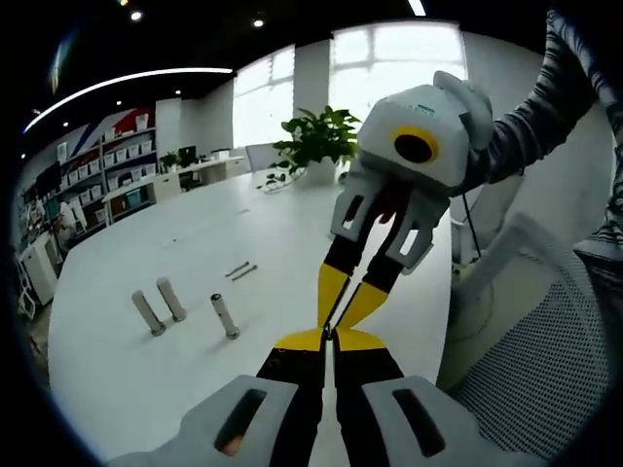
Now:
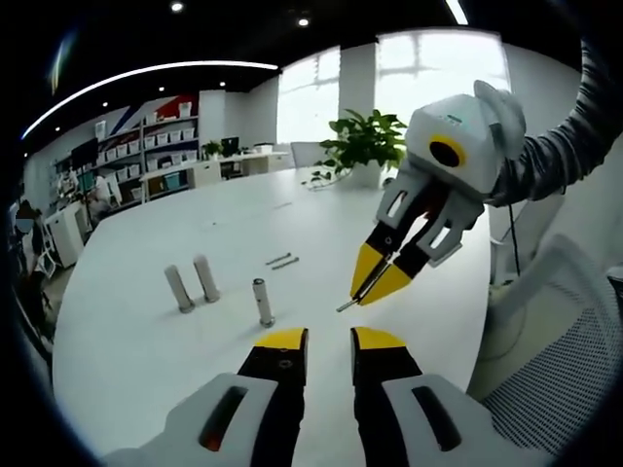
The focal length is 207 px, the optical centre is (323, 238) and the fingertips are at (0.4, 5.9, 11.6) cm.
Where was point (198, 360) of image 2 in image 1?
[175, 380]
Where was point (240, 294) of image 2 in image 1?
[204, 309]
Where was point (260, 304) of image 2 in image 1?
[222, 318]
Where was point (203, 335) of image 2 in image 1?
[176, 356]
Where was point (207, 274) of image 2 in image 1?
[171, 295]
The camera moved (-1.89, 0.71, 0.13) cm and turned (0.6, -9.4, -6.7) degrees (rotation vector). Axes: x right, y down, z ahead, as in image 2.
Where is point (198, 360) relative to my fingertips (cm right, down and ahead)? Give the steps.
Match in image 1: (175, 380)
Lens distortion: too large to triangulate
Estimated depth ≈ 16.2 cm
Right of the camera ≈ -13.5 cm
Down from the camera ≈ 13.2 cm
Offset = (right, down, depth) − fingertips = (-13.5, 13.2, 16.2) − (0.4, 5.9, 11.6) = (-13.9, 7.3, 4.6) cm
If I closed now, would that point be between the fingertips? no
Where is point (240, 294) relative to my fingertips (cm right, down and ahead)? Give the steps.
Match in image 1: (204, 309)
Lens distortion: too large to triangulate
Estimated depth ≈ 26.8 cm
Right of the camera ≈ -11.7 cm
Down from the camera ≈ 8.0 cm
Offset = (right, down, depth) − fingertips = (-11.7, 8.0, 26.8) − (0.4, 5.9, 11.6) = (-12.1, 2.1, 15.2) cm
If I closed now, would that point be between the fingertips? no
